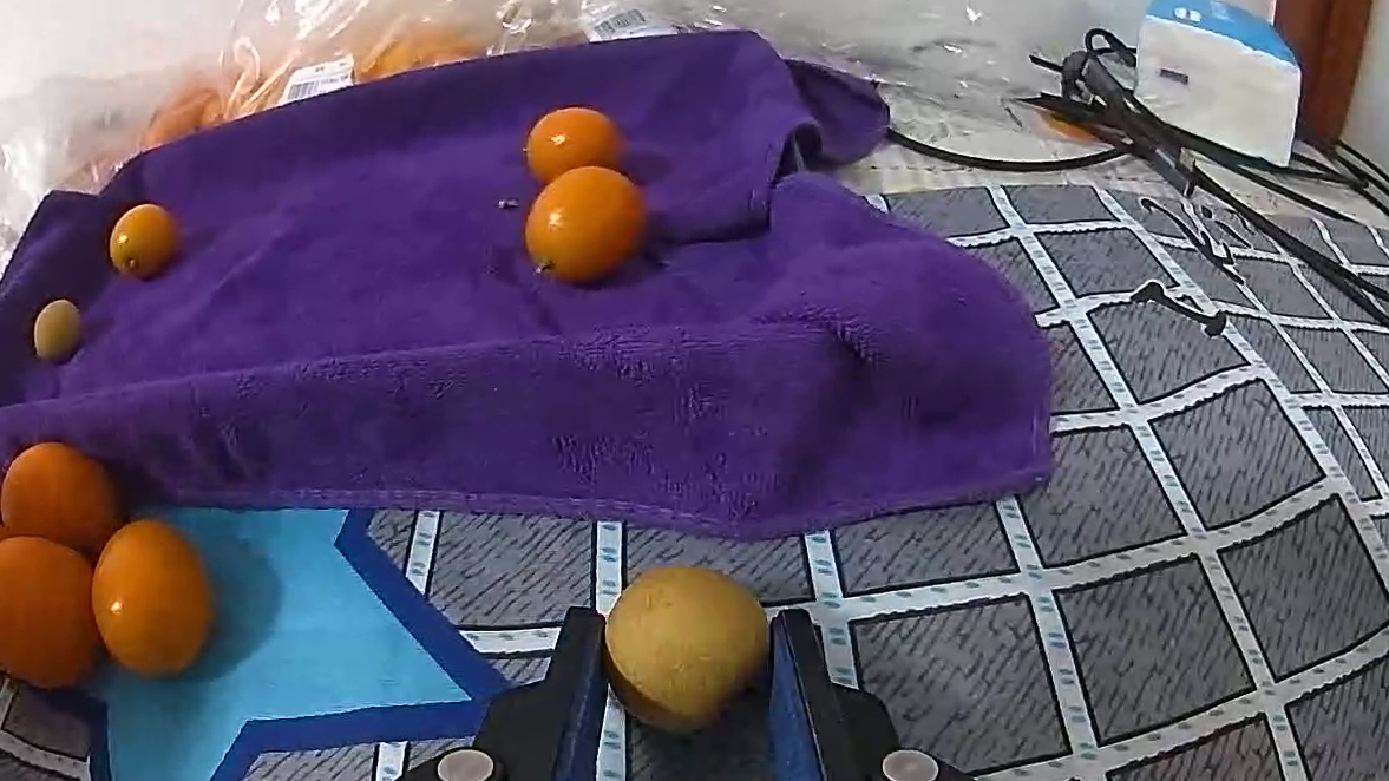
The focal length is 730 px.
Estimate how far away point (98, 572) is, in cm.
12.2
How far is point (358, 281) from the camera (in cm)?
21.7
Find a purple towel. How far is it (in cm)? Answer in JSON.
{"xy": [354, 332], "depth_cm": 19.9}
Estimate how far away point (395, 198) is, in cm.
25.4
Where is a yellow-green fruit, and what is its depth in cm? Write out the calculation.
Pixel: (688, 635)
Opposite edges: (619, 699), (743, 586)
Apparent span = √((743 - 619)² + (699 - 586)²) = 168 px
True span ≈ 2.6 cm
Depth = focal length × true span / apparent span = 730 × 2.6 / 168 = 11.3 cm
